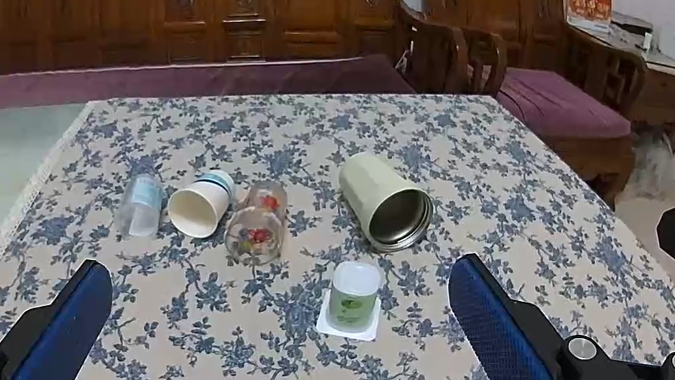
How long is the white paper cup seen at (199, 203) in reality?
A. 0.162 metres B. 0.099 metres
B.
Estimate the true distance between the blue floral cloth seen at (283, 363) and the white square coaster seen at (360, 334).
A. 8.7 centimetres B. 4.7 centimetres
A.
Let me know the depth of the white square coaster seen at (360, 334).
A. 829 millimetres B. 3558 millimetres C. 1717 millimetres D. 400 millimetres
D.
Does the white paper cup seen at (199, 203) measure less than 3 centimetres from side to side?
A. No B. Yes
A.
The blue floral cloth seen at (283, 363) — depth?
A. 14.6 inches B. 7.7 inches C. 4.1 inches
A.
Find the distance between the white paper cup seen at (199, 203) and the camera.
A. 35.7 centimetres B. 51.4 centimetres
B.
